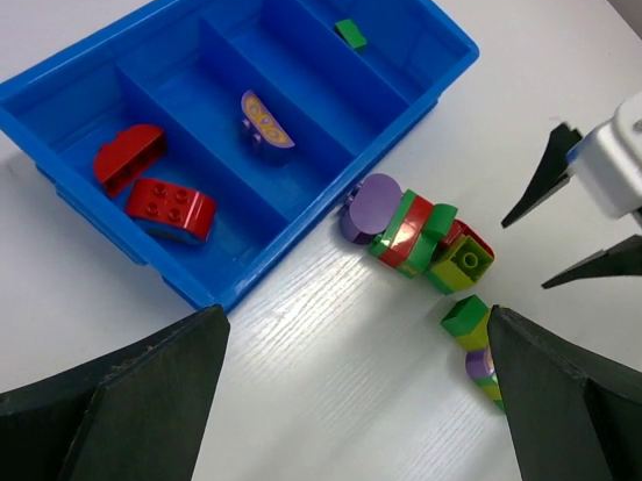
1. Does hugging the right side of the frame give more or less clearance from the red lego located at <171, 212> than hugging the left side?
more
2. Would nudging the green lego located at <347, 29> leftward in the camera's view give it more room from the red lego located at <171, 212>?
no
